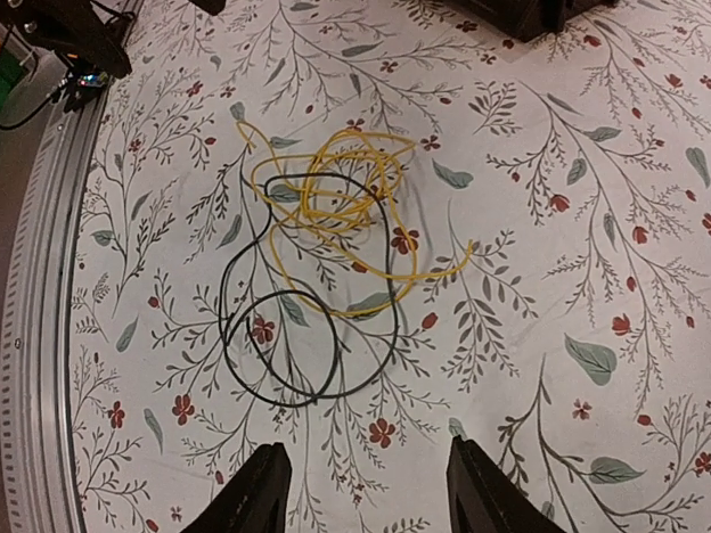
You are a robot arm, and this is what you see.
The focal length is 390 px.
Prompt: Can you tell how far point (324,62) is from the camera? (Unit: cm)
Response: 28.6 centimetres

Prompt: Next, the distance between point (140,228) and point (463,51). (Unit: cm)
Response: 28.4 centimetres

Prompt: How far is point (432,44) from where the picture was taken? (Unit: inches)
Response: 10.5 inches

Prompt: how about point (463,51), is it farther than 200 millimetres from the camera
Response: yes

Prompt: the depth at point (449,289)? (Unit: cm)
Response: 20.0 centimetres

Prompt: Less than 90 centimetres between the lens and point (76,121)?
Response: yes

